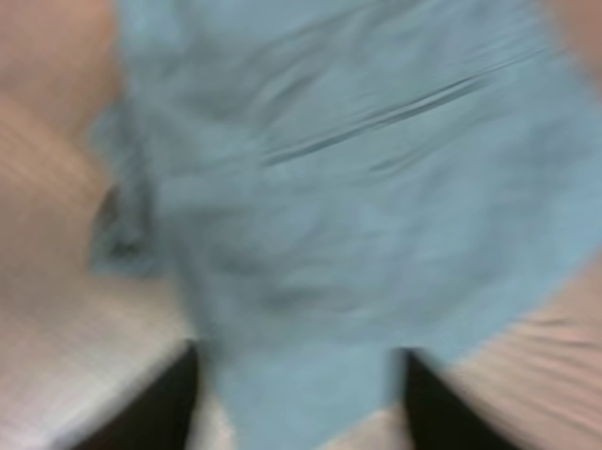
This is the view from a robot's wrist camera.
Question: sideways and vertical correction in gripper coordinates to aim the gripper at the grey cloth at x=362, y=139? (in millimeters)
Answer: 40 mm to the right, 21 mm down.

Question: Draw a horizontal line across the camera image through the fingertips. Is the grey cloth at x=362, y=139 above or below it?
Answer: Above.

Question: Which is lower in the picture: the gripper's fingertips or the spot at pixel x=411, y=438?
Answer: The spot at pixel x=411, y=438.

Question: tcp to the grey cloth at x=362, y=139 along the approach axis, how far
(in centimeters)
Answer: 22.5 cm.

